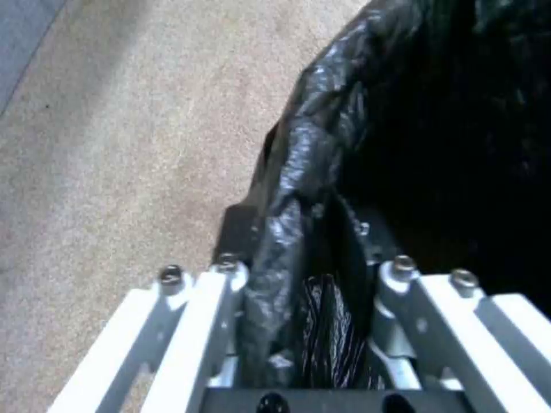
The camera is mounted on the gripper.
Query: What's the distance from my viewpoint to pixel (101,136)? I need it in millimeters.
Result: 408
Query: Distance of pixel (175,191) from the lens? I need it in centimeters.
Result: 40.5
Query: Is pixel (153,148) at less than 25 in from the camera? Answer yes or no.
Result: Yes
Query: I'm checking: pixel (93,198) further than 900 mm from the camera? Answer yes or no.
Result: No
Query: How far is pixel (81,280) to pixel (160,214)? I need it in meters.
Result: 0.113
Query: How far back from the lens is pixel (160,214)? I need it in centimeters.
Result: 39.4
